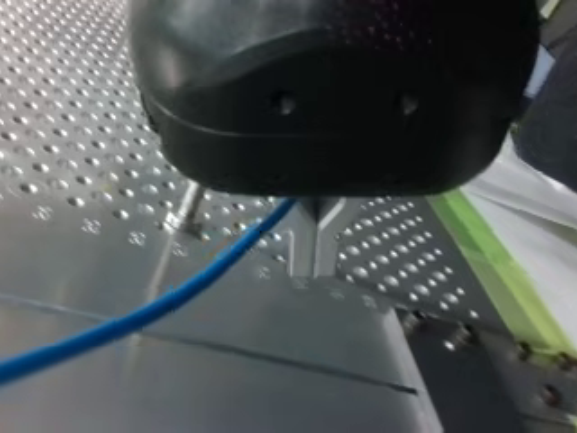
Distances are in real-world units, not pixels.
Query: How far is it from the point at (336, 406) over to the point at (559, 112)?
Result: It's about 73.8 centimetres.
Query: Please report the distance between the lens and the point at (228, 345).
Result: Estimated at 20.9 centimetres.
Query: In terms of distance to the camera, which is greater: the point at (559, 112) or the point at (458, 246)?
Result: Probably the point at (559, 112).
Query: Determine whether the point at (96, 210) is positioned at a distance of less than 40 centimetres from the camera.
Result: yes
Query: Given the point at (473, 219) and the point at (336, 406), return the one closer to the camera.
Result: The point at (336, 406) is closest.
